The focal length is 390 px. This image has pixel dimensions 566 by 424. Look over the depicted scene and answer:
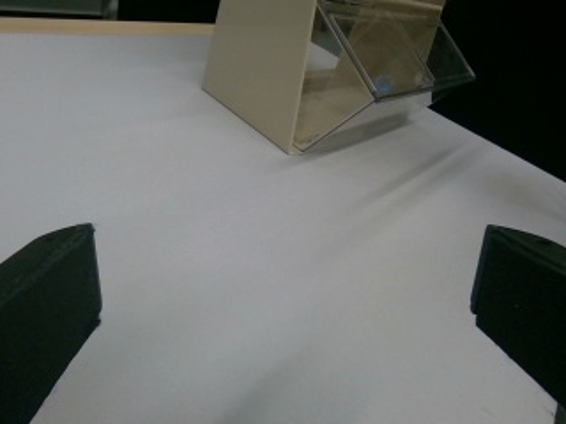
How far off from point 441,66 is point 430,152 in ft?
0.35

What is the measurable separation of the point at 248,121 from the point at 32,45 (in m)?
0.22

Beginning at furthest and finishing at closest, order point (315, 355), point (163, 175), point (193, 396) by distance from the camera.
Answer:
point (163, 175), point (315, 355), point (193, 396)

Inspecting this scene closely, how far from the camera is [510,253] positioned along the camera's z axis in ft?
0.27

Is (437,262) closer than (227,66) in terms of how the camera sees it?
Yes

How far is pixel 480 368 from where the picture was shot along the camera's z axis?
23.5 cm

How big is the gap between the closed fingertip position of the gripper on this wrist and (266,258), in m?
0.13

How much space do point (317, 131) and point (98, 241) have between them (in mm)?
209

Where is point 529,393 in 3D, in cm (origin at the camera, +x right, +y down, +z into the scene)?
(14.3, 10.6, 23.4)

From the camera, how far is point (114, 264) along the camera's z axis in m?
0.20

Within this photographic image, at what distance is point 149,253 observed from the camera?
214 millimetres

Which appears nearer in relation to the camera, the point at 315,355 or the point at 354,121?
the point at 315,355

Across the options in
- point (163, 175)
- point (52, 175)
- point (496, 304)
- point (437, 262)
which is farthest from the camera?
point (437, 262)

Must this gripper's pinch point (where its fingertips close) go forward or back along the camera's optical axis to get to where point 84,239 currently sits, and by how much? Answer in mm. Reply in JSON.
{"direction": "back", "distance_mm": 39}

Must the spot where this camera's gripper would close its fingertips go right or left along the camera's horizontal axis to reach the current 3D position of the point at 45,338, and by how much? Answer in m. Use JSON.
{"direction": "left", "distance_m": 0.043}

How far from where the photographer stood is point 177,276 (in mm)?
209

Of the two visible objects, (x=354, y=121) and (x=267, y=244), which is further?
(x=354, y=121)

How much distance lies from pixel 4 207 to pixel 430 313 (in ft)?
0.88

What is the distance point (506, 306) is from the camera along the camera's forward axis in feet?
0.27

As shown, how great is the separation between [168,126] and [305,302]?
19.4cm

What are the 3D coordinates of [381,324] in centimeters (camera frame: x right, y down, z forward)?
(5.8, 6.7, 23.5)

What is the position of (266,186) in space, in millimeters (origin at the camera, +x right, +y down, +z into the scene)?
(-14, -20, 303)

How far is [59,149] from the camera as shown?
0.25m

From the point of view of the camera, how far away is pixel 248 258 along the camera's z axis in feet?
0.78

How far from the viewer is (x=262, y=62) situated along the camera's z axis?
1.114 feet

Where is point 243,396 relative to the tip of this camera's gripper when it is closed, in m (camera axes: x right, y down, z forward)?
(-0.018, 0.076, 0.058)

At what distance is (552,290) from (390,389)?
149 millimetres
